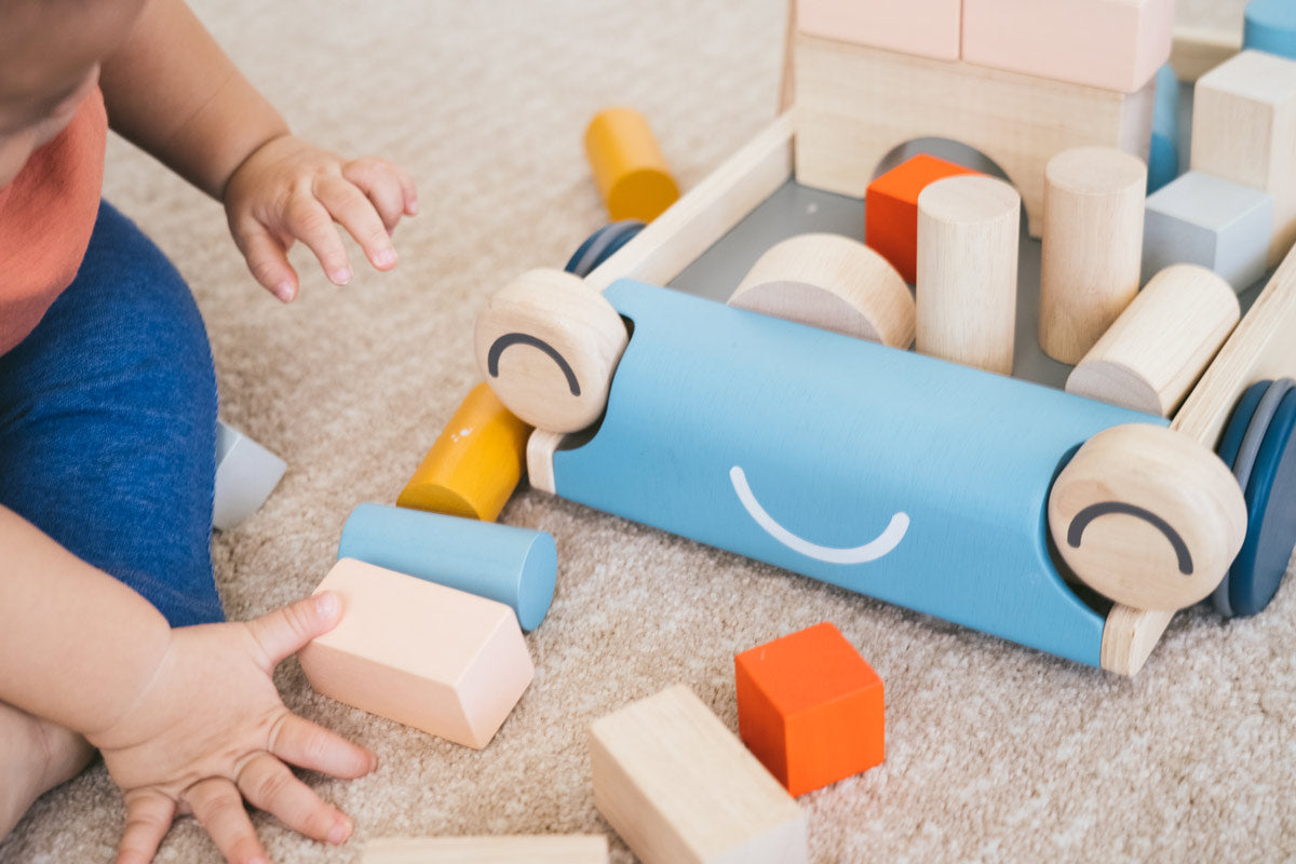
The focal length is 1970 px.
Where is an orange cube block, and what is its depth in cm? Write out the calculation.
Location: (810, 709)
Edges: (773, 640), (845, 778)
Size in pixels = √((845 - 773)² + (778 - 640)²) = 156 px
Real size ≈ 5.1 cm
Depth = focal length · real size / size in pixels = 1970 · 5.1 / 156 = 64.4 cm
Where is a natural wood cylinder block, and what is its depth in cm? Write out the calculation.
Location: (1089, 247)
Edges: (1070, 362), (1104, 149)
Size in pixels = √((1104 - 1070)² + (362 - 149)²) = 216 px
Real size ≈ 7.7 cm
Depth = focal length · real size / size in pixels = 1970 · 7.7 / 216 = 70.2 cm
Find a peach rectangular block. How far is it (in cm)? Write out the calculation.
Location: (419, 655)
Edges: (315, 590), (523, 690)
Size in pixels = √((523 - 315)² + (690 - 590)²) = 231 px
Real size ≈ 7.9 cm
Depth = focal length · real size / size in pixels = 1970 · 7.9 / 231 = 67.4 cm
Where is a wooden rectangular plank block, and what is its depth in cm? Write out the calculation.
Location: (948, 109)
Edges: (798, 106), (1151, 127)
Size in pixels = √((1151 - 798)² + (127 - 106)²) = 354 px
Real size ≈ 14.5 cm
Depth = focal length · real size / size in pixels = 1970 · 14.5 / 354 = 80.7 cm
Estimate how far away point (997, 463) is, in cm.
66.7
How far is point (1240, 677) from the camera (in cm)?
67.5
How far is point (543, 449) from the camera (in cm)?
75.6
